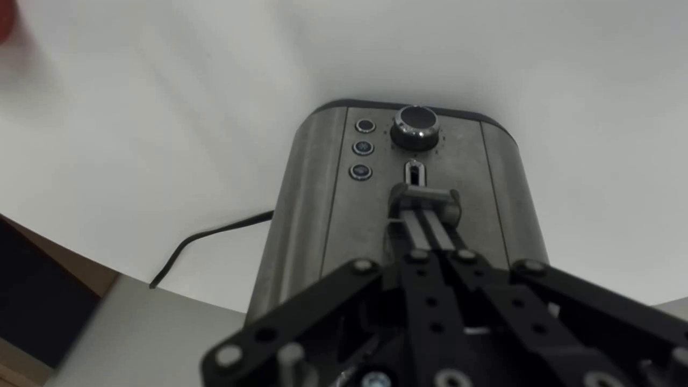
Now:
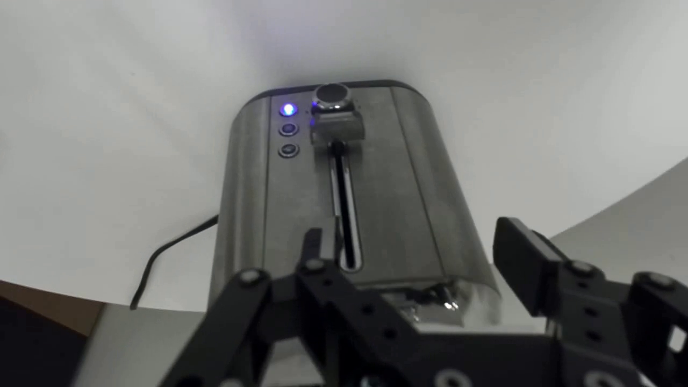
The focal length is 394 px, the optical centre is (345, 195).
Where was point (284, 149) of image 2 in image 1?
[355, 169]
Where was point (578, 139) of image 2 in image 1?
[671, 217]
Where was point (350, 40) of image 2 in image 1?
[447, 63]
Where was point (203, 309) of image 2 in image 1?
[219, 304]
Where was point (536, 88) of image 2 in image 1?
[640, 154]
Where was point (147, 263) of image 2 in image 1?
[177, 247]
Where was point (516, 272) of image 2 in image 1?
on the gripper
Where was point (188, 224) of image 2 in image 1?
[226, 218]
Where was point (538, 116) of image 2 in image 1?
[633, 183]
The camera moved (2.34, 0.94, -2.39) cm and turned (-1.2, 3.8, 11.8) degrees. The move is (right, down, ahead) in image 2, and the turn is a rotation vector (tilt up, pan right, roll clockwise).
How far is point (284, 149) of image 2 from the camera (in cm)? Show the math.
Match in image 1: (355, 169)
Lens distortion: small
Without the rotation = (355, 169) rotated by (1.2, -3.8, -11.8) degrees = (323, 162)
Parallax in x = 323 - 284 = 39 px
Pixels from centre = 323 - 345 = -22 px
Depth = (focal length * move right - pixels from centre * move ahead) / parallax = (394 * 2.34 - (-22) * (-2.39)) / 39 = (921.96 - 52.58) / 39 = 869.38 / 39 = 22.3 cm
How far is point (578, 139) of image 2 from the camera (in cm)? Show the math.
Match in image 1: (671, 217)
Lens distortion: small
Without the rotation = (671, 217) rotated by (1.2, -3.8, -11.8) degrees = (627, 147)
Parallax in x = 627 - 578 = 49 px
Pixels from centre = 627 - 345 = 282 px
Depth = (focal length * move right - pixels from centre * move ahead) / parallax = (394 * 2.34 - 282 * (-2.39)) / 49 = (921.96 - (-673.98)) / 49 = 1595.94 / 49 = 32.6 cm
